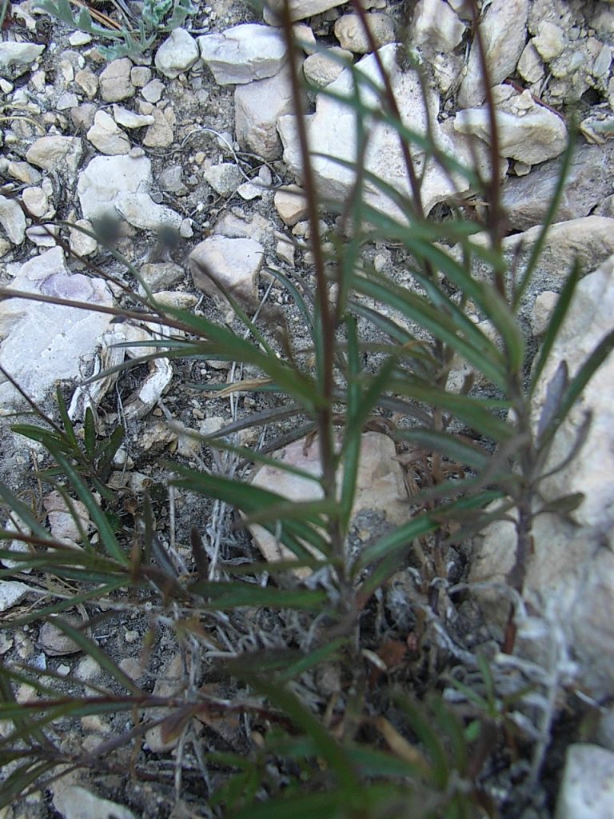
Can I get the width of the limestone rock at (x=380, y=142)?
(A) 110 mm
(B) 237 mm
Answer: A
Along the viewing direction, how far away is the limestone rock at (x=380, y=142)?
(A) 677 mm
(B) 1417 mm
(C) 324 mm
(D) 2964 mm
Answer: A
